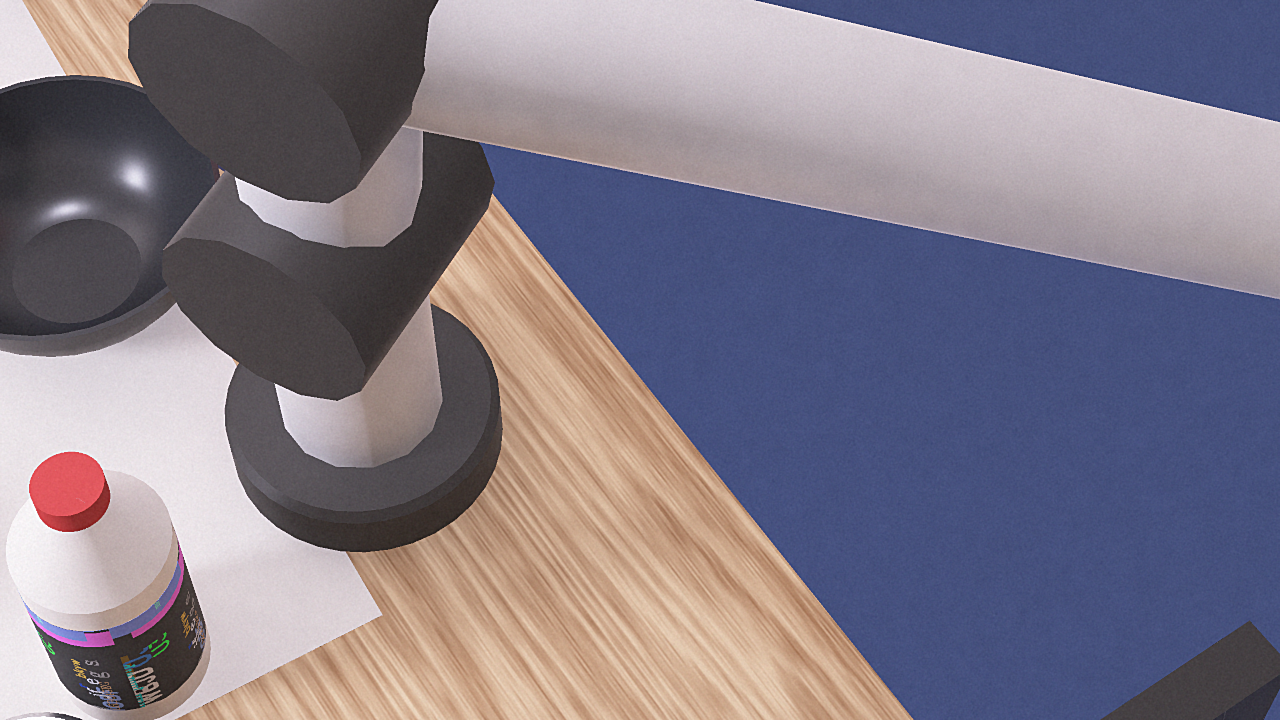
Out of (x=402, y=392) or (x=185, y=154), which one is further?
(x=185, y=154)

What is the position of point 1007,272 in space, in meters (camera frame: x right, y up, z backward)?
(0.357, 0.085, -2.301)

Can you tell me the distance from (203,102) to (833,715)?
1.330 feet

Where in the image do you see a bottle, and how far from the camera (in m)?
(108, 590), 0.966 m

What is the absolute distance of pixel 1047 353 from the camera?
2.25 meters

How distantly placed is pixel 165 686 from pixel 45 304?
0.773 feet

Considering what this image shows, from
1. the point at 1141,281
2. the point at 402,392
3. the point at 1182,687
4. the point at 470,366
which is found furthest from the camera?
the point at 1141,281

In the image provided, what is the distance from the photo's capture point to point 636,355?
2.25 meters

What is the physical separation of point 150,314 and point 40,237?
0.12m

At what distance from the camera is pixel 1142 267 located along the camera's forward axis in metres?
1.00

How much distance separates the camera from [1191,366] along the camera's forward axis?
88.22 inches

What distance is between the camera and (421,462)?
1091mm

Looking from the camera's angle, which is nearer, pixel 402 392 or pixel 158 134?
pixel 402 392

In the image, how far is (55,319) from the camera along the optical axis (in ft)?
3.85

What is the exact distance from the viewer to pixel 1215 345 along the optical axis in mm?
2254

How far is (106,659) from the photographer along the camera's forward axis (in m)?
1.00

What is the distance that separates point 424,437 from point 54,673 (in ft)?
0.65

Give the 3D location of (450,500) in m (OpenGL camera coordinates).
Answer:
(-0.087, -0.065, -1.093)
